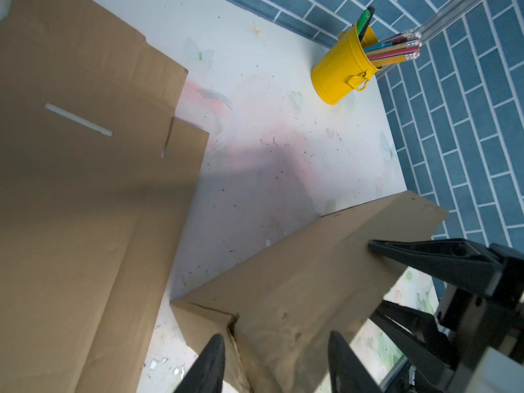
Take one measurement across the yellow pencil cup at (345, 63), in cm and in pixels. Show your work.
Actual span ≈ 9.8 cm
Edge pixels: (329, 50), (367, 81)
Apparent span = sqrt((367 - 329)^2 + (81 - 50)^2) = 49 px
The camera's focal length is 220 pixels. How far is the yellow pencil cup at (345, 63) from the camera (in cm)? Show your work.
Depth = focal length * actual span / apparent span = 220 * 9.8 / 49 = 44.0 cm
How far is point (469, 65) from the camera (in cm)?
58.4
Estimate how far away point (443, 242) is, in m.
0.18
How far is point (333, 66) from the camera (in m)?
0.45
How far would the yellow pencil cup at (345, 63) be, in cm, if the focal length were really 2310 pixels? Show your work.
Depth = focal length * actual span / apparent span = 2310 * 9.8 / 49 = 462.0 cm
